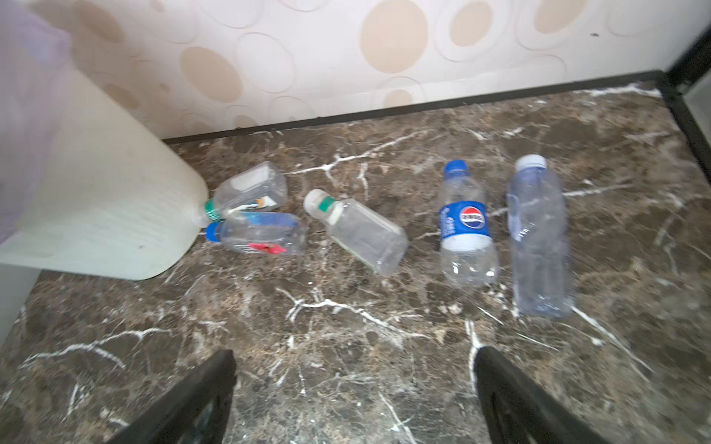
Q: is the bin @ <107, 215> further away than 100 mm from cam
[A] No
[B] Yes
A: [B]
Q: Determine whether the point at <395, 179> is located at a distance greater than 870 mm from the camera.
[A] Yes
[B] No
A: [B]
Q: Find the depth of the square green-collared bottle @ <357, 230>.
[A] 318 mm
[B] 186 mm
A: [A]
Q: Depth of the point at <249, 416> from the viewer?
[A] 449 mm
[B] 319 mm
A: [B]
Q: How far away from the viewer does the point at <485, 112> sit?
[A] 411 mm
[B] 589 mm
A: [A]
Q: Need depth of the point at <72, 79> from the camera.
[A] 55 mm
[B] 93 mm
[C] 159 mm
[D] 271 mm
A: [D]
